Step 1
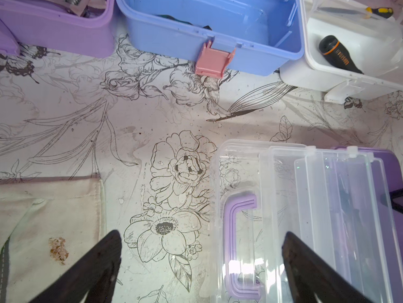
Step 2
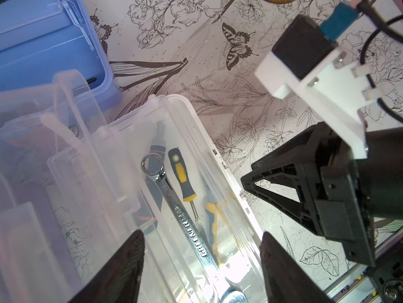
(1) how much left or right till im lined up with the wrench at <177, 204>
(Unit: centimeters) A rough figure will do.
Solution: Left 4 centimeters
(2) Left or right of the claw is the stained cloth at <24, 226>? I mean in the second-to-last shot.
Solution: Left
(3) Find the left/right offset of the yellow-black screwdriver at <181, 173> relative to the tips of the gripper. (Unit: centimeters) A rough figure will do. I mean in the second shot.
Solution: Left 3 centimeters
